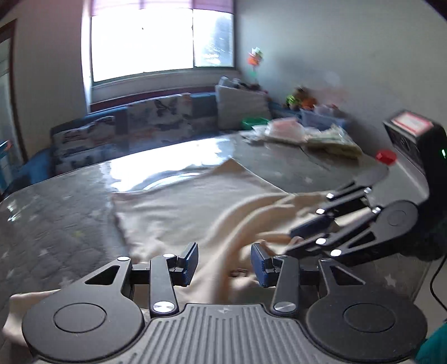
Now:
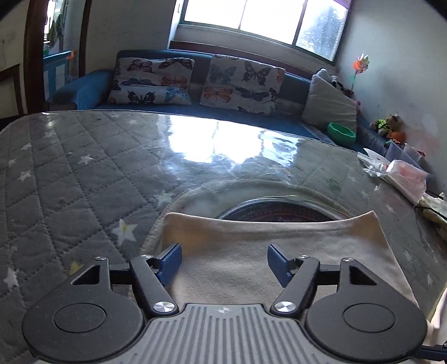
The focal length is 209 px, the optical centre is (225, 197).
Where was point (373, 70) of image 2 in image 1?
[270, 57]
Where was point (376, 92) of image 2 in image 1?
[277, 76]
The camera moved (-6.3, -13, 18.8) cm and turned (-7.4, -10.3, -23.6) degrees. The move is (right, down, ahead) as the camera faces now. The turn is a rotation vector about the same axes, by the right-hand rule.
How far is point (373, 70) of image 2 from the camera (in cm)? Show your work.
Match in image 1: (270, 57)
Lens distortion: too large to triangulate
Estimated depth ≈ 152.1 cm
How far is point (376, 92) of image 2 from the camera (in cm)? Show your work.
Match in image 1: (277, 76)
Lens distortion: too large to triangulate
Estimated depth ≈ 156.1 cm
